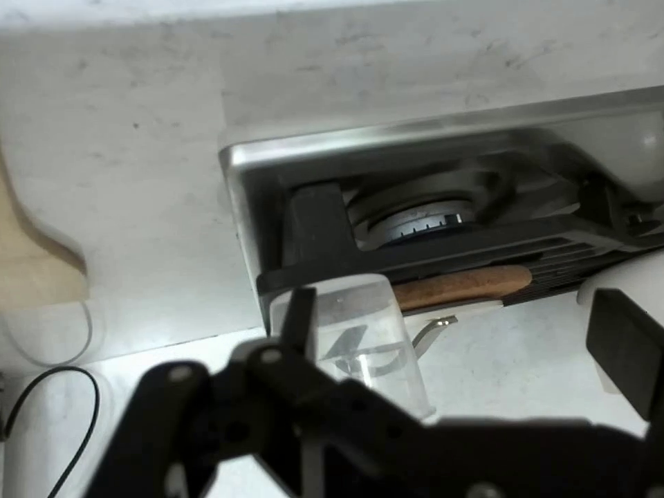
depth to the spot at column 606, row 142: 24.9 centimetres.
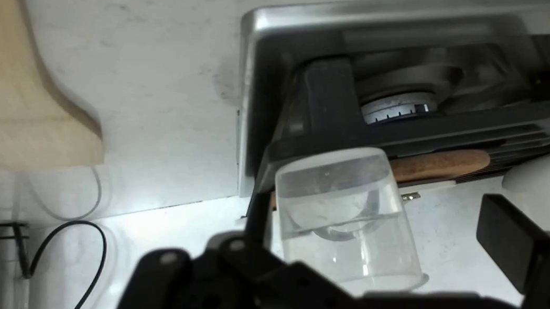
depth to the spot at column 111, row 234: 65.2 centimetres.
